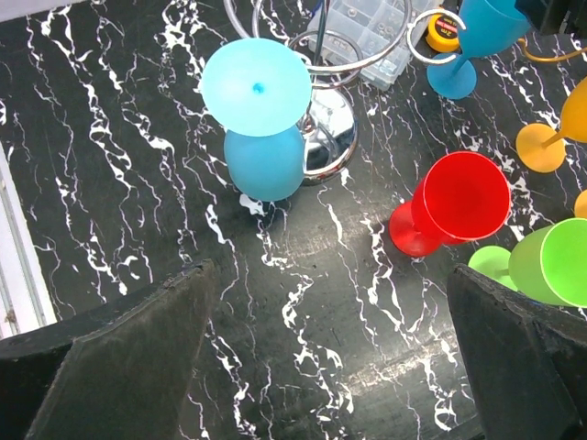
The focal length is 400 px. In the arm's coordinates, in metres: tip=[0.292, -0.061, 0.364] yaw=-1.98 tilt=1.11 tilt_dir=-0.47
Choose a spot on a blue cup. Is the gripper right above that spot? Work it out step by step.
Blue cup: at (265, 159)
Going straight down, the gripper lands at: (296, 301)
Gap right in the image ≈ -0.036 m
Gap up in the image ≈ 0.116 m
Image right, in the arm's axes = (cos(yaw), sin(yaw)) = (cos(-1.98), sin(-1.98)) = (-0.398, -0.917)
Image up, in the arm's axes = (-sin(yaw), cos(yaw)) = (0.917, -0.398)
Move = gap right * image right + gap up * image up = -0.036 * (-0.398, -0.917) + 0.116 * (0.917, -0.398) = (0.121, -0.013) m
Target = tip + move = (0.292, -0.061) + (0.121, -0.013) = (0.413, -0.074) m
Length of the move = sqrt(0.121^2 + (-0.013)^2) = 0.122 m
Lined up (within 0.02 m)? 0.122 >= 0.02, so no
